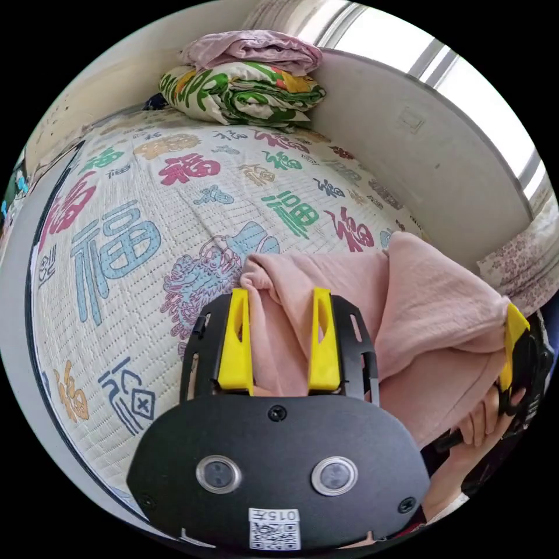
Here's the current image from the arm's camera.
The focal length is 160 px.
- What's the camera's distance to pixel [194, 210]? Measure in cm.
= 34.3
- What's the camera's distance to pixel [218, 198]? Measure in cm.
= 38.3
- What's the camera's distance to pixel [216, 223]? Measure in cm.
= 34.9
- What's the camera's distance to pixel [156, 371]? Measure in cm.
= 19.5
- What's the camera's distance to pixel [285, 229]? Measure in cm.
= 41.3
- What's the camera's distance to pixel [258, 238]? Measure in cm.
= 37.1
